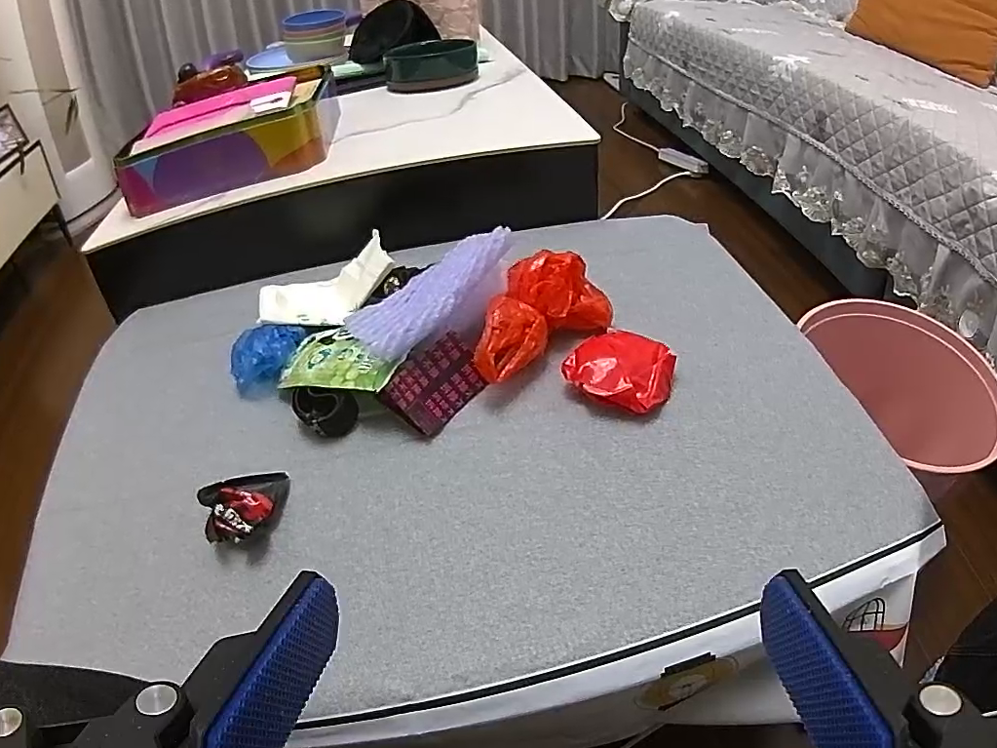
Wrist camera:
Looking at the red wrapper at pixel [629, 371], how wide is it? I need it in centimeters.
7.7 cm or so.
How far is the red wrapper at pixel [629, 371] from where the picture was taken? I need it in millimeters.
Approximately 434 mm.
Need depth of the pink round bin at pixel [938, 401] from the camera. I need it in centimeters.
Its depth is about 58.6 cm.
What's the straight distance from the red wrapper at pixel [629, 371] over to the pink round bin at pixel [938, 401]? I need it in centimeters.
Somewhere around 41.5 cm.
